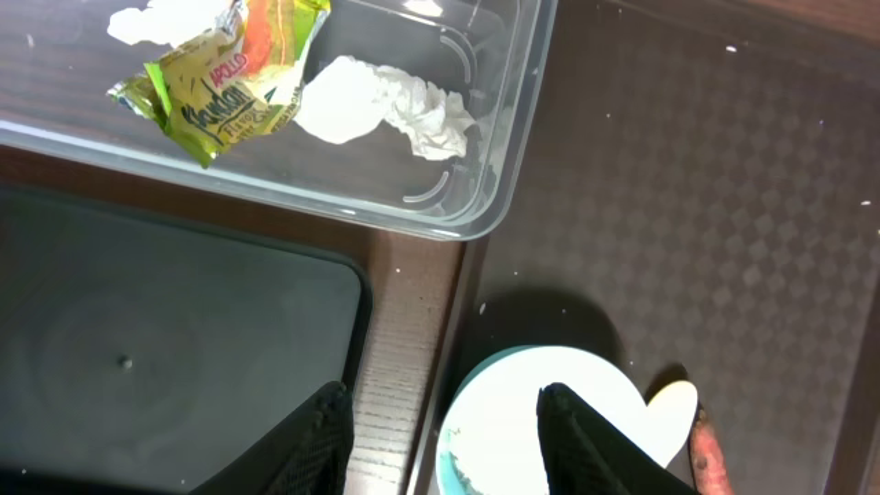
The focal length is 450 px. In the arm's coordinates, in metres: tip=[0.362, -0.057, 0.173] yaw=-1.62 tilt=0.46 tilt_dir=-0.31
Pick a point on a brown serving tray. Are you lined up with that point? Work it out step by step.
Brown serving tray: pixel (688, 206)
Going straight down, the gripper lands at: (405, 298)
Error right in the picture ≈ 0.185 m
Error up in the picture ≈ 0.059 m
Picture right, in the arm's axes = (cos(yaw), sin(yaw)) = (cos(-1.62), sin(-1.62)) = (-0.049, -0.999)
Picture up, in the arm's axes = (-sin(yaw), cos(yaw)) = (0.999, -0.049)
Move = error right × picture right + error up × picture up = 0.185 × (-0.049, -0.999) + 0.059 × (0.999, -0.049) = (0.050, -0.188) m
New position = tip + move = (0.362, -0.057) + (0.050, -0.188) = (0.412, -0.245) m
Length of the move = √(0.050² + (-0.188)²) = 0.195 m
Lined up (within 0.02 m)? 0.195 ≥ 0.02, so no
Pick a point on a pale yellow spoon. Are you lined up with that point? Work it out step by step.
Pale yellow spoon: pixel (674, 409)
Going straight down, the gripper lands at: (405, 298)
Error right in the picture ≈ 0.176 m
Error up in the picture ≈ -0.073 m
Picture right, in the arm's axes = (cos(yaw), sin(yaw)) = (cos(-1.62), sin(-1.62)) = (-0.049, -0.999)
Picture up, in the arm's axes = (-sin(yaw), cos(yaw)) = (0.999, -0.049)
Move = error right × picture right + error up × picture up = 0.176 × (-0.049, -0.999) + (-0.073) × (0.999, -0.049) = (-0.082, -0.172) m
New position = tip + move = (0.362, -0.057) + (-0.082, -0.172) = (0.280, -0.229) m
Length of the move = √((-0.082)² + (-0.172)²) = 0.191 m
Lined up (within 0.02 m)? 0.191 ≥ 0.02, so no
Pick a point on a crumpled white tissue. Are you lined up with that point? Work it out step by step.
Crumpled white tissue: pixel (392, 110)
Going straight down, the gripper lands at: (405, 298)
Error right in the picture ≈ -0.008 m
Error up in the picture ≈ 0.107 m
Picture right, in the arm's axes = (cos(yaw), sin(yaw)) = (cos(-1.62), sin(-1.62)) = (-0.049, -0.999)
Picture up, in the arm's axes = (-sin(yaw), cos(yaw)) = (0.999, -0.049)
Move = error right × picture right + error up × picture up = -0.008 × (-0.049, -0.999) + 0.107 × (0.999, -0.049) = (0.107, 0.003) m
New position = tip + move = (0.362, -0.057) + (0.107, 0.003) = (0.469, -0.054) m
Length of the move = √(0.107² + 0.003²) = 0.107 m
Lined up (within 0.02 m)? 0.107 ≥ 0.02, so no
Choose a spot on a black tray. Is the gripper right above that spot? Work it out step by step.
Black tray: pixel (151, 316)
Going straight down, the gripper lands at: (405, 298)
Error right in the picture ≈ -0.148 m
Error up in the picture ≈ -0.010 m
Picture right, in the arm's axes = (cos(yaw), sin(yaw)) = (cos(-1.62), sin(-1.62)) = (-0.049, -0.999)
Picture up, in the arm's axes = (-sin(yaw), cos(yaw)) = (0.999, -0.049)
Move = error right × picture right + error up × picture up = -0.148 × (-0.049, -0.999) + (-0.010) × (0.999, -0.049) = (-0.003, 0.148) m
New position = tip + move = (0.362, -0.057) + (-0.003, 0.148) = (0.359, 0.091) m
Length of the move = √((-0.003)² + 0.148²) = 0.148 m
Lined up (within 0.02 m)? 0.148 ≥ 0.02, so no
